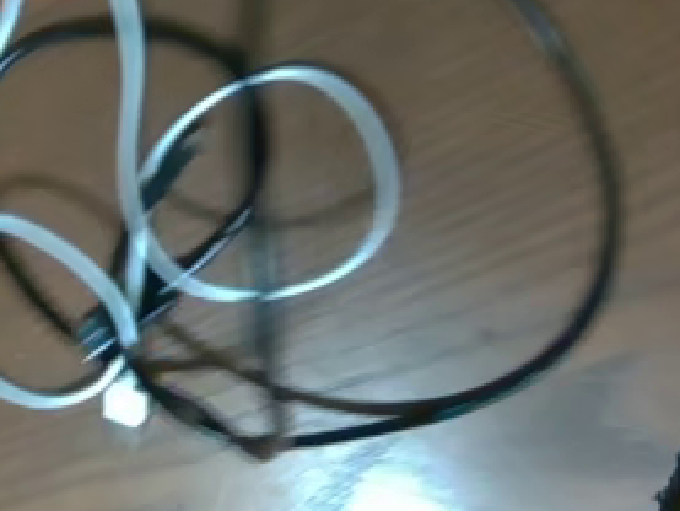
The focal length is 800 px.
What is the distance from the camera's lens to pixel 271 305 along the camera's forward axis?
10.58 inches

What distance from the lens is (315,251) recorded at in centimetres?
26.4

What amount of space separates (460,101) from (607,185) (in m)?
0.051

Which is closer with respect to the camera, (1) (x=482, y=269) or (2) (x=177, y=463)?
(1) (x=482, y=269)

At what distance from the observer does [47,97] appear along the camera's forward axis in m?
0.267

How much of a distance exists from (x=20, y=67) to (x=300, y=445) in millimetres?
164

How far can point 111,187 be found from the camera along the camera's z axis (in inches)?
10.59

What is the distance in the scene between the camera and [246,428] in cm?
27.7

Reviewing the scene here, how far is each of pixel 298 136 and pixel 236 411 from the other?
0.319 ft

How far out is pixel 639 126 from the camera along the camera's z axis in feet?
0.805

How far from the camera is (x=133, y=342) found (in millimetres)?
277

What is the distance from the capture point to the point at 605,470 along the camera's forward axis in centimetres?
26.4

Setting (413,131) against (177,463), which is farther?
(177,463)

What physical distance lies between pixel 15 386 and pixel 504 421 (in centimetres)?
17.4

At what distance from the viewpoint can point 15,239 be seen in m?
0.277

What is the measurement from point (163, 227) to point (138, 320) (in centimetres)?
3.5

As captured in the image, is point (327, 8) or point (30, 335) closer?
point (327, 8)

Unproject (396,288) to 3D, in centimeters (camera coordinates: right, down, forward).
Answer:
(1.7, 1.1, 26.3)

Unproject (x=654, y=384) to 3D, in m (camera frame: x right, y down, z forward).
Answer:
(0.096, 0.039, 0.258)

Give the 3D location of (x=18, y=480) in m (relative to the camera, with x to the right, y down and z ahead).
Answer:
(-0.123, 0.086, 0.293)

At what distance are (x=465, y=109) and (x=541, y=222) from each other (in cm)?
4.2
